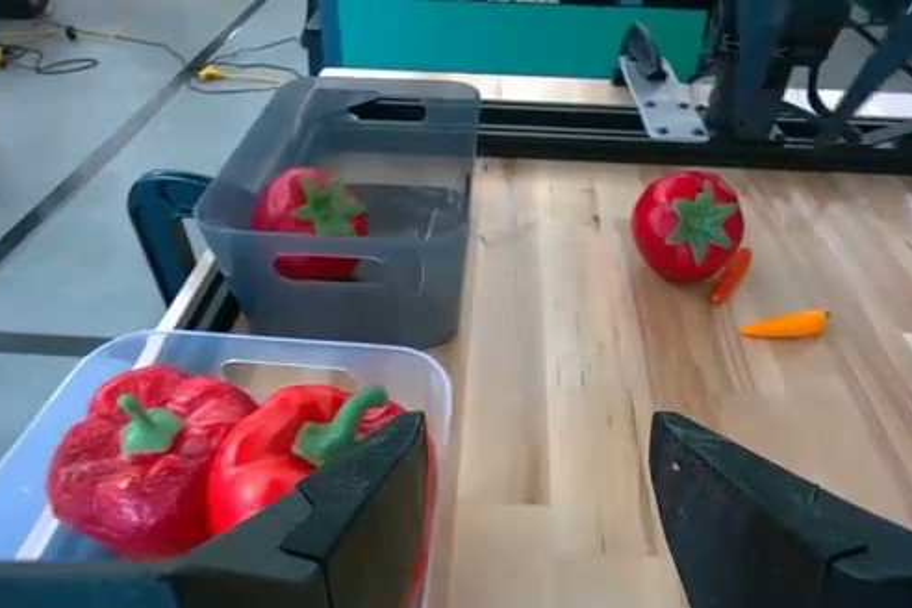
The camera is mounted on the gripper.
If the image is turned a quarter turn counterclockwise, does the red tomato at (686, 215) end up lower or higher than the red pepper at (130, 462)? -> higher
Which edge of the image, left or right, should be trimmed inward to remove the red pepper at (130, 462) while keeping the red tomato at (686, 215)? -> left
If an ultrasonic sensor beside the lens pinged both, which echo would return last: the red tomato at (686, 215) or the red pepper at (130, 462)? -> the red tomato
